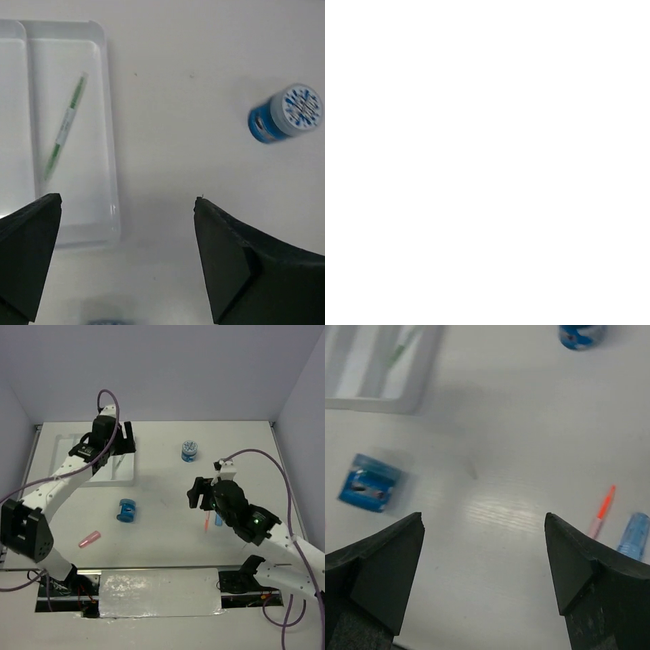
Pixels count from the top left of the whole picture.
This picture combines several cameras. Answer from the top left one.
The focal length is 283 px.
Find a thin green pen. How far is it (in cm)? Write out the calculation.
Position in the image: (65, 124)
Edge pixels: (44, 184), (84, 73)
Apparent size = √((84 − 44)² + (184 − 73)²) = 118 px
Actual size ≈ 15.2 cm
Depth = focal length × actual size ÷ apparent size = 283 × 15.2 ÷ 118 = 36.5 cm
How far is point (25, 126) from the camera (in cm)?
34.1
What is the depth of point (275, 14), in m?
0.45
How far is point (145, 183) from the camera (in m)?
0.37
